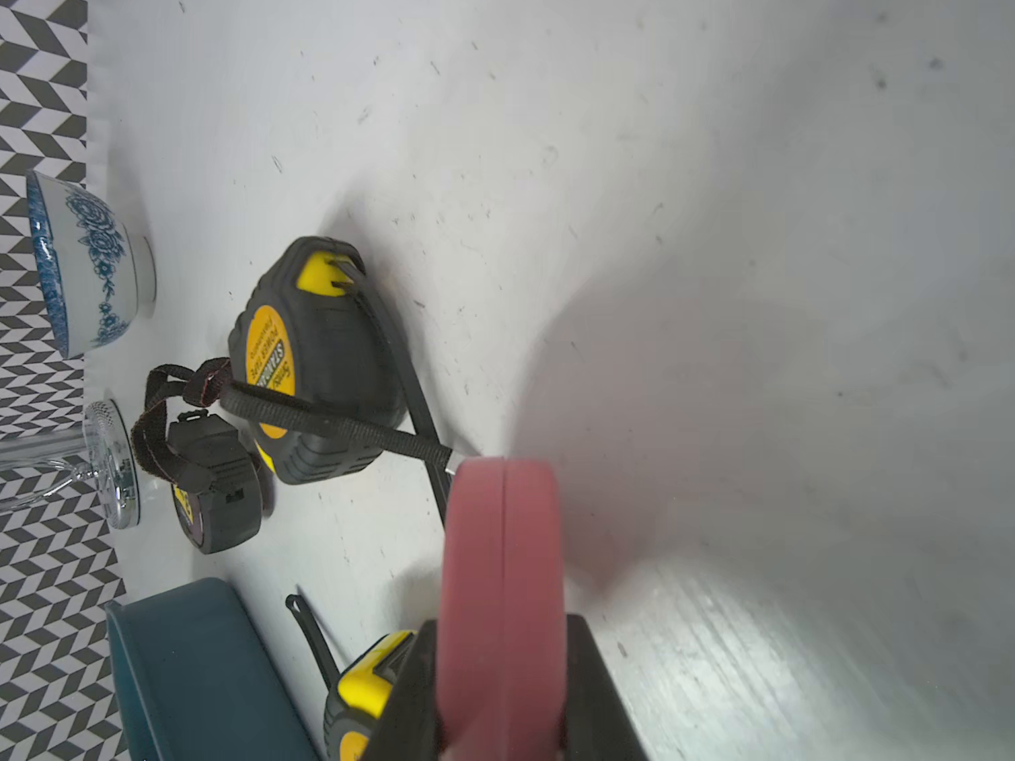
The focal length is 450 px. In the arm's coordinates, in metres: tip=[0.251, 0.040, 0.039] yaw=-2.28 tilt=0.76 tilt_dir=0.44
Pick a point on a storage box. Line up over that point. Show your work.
Storage box: pixel (187, 660)
Going straight down, the gripper lands at: (571, 565)
Offset right in the image ≈ -0.224 m
Offset up in the image ≈ -0.134 m
Image right, in the arm's axes = (cos(yaw), sin(yaw)) = (cos(-2.28), sin(-2.28)) = (-0.651, -0.759)
Image up, in the arm's axes = (-sin(yaw), cos(yaw)) = (0.759, -0.651)
Move = offset right * image right + offset up * image up = -0.224 * (-0.651, -0.759) + (-0.134) * (0.759, -0.651) = (0.044, 0.257) m
Target = tip + move = (0.251, 0.040) + (0.044, 0.257) = (0.295, 0.297) m
Distance to move = sqrt(0.044^2 + 0.257^2) = 0.261 m
Lined up to begin with (within 0.02 m)? 0.261 >= 0.02, so no
